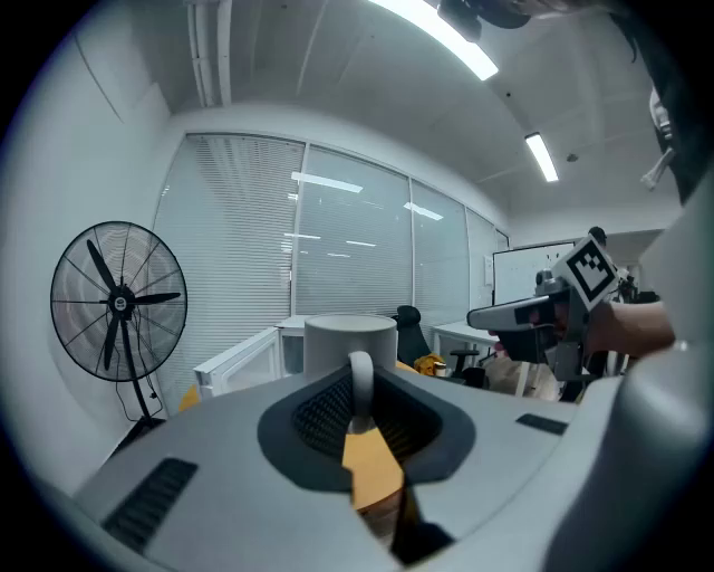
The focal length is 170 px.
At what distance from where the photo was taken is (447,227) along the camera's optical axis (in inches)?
74.13

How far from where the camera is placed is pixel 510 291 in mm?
1943

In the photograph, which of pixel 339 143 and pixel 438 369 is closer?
pixel 438 369

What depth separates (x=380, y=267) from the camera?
1.436m

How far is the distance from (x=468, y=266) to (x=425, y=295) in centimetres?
96.0

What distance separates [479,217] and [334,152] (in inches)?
94.80

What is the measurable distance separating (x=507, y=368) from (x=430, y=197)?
8.433ft

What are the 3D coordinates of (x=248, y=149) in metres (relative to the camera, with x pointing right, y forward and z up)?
(-0.864, 0.950, 1.061)

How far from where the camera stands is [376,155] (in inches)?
57.99

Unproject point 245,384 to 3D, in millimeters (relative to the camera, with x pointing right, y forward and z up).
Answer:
(-270, 321, -236)

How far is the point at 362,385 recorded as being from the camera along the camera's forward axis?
95 millimetres

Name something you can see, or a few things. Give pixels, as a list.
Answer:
- whiteboard [519, 275]

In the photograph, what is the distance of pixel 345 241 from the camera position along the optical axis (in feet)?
4.250

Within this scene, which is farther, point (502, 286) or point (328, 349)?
point (502, 286)

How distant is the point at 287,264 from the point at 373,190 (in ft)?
3.306

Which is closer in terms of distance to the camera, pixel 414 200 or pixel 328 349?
pixel 328 349

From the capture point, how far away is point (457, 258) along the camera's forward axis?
1955 mm

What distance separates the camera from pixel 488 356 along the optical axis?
222.5 centimetres
